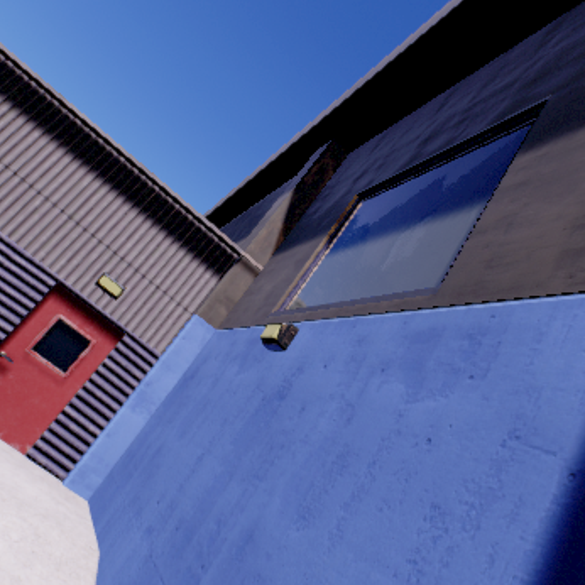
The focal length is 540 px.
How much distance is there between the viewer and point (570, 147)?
438 centimetres

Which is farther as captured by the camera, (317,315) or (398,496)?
(317,315)

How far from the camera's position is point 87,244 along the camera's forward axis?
32.3 ft

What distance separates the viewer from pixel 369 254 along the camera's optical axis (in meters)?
6.93

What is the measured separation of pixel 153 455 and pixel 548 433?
6505 mm

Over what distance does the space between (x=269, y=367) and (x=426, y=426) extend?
3323 mm

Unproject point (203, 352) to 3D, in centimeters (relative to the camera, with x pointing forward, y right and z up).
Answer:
(1002, -160, -106)

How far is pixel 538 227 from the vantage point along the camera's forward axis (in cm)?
400

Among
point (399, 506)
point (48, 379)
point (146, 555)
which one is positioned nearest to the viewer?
point (399, 506)

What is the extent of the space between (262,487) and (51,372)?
6176 millimetres

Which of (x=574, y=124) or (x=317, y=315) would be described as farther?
(x=317, y=315)

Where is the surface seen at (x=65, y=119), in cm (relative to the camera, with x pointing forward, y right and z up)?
(987, -419, 322)

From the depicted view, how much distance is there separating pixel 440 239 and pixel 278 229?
5.95 m

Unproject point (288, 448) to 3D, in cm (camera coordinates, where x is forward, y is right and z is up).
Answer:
(487, -3, -135)

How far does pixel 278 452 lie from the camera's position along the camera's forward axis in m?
4.99

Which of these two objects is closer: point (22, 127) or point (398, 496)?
point (398, 496)

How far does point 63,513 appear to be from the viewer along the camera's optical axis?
25.0 feet

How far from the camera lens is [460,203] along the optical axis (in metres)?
5.73

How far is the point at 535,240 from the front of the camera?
3.92 meters

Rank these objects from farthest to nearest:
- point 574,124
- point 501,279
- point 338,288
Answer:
point 338,288 → point 574,124 → point 501,279

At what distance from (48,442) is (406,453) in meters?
7.70

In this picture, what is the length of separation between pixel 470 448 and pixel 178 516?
3.77 m

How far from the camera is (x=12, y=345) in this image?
9.36m
